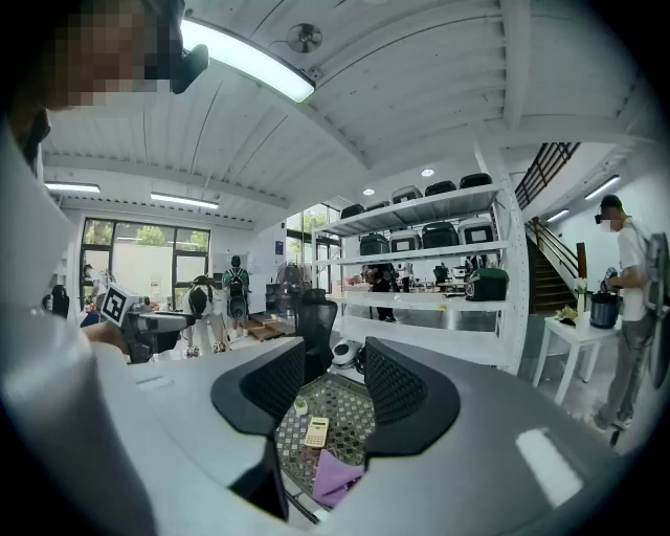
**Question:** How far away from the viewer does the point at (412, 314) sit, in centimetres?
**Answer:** I'd say 332.2cm.

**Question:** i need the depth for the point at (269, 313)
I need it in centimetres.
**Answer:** About 419.5cm.

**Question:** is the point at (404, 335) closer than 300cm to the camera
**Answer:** yep

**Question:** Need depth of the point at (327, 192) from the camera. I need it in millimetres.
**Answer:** 2560mm or so.

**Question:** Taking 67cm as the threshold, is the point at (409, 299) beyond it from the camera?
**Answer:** yep

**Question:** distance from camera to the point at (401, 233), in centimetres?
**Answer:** The point at (401, 233) sits about 145.2cm away.

